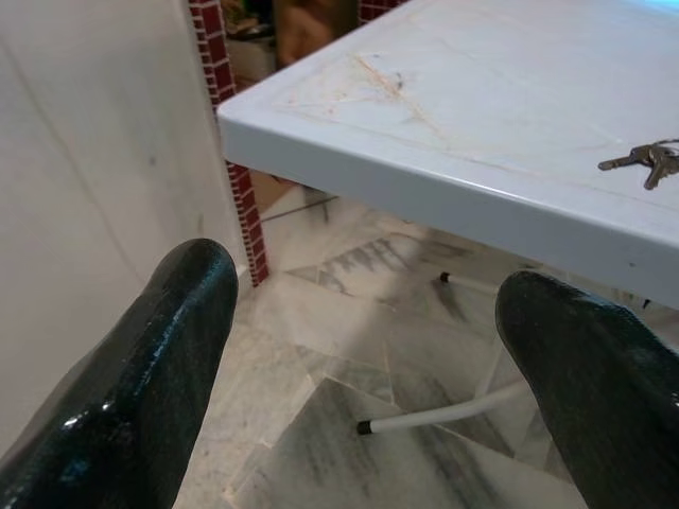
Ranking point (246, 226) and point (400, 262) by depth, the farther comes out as point (400, 262).
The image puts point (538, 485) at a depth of 818 millimetres.
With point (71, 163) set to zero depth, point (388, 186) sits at -371 millimetres.
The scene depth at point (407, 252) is 1266 millimetres.
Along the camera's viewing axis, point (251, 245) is 1092 millimetres out.
